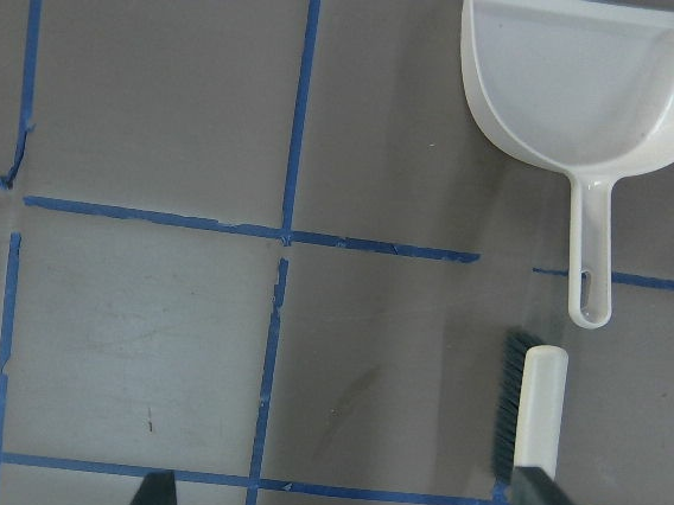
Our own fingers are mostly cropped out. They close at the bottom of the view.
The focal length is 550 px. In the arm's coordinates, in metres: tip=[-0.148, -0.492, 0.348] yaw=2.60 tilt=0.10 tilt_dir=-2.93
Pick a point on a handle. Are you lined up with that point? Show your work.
Handle: at (591, 192)
Spot straight below the gripper: (287, 330)
Offset right in the picture ≈ 0.253 m
Offset up in the picture ≈ 0.117 m
Picture right, in the arm's axes = (cos(yaw), sin(yaw)) = (cos(2.60), sin(2.60)) = (-0.857, 0.516)
Picture up, in the arm's axes = (-sin(yaw), cos(yaw)) = (-0.516, -0.857)
Move = offset right × picture right + offset up × picture up = 0.253 × (-0.857, 0.516) + 0.117 × (-0.516, -0.857) = (-0.277, 0.030) m
New position = tip + move = (-0.148, -0.492) + (-0.277, 0.030) = (-0.425, -0.462) m
Length of the move = √((-0.277)² + 0.030²) = 0.279 m
Lined up (within 0.02 m)? 0.279 ≥ 0.02, so no
